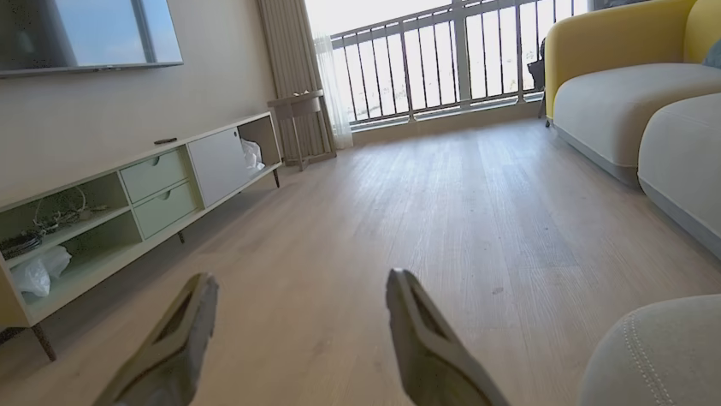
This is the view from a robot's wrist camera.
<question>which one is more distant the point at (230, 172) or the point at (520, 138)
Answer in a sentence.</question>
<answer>My answer is the point at (520, 138).</answer>
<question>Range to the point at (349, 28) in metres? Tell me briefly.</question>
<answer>3.47 m, roughly.</answer>
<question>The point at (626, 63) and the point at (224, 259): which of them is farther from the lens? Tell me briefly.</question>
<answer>the point at (626, 63)</answer>
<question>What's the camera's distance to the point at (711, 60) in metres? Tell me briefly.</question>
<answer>Depth: 1.60 m.</answer>
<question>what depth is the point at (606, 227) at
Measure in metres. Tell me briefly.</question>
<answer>About 1.40 m.</answer>
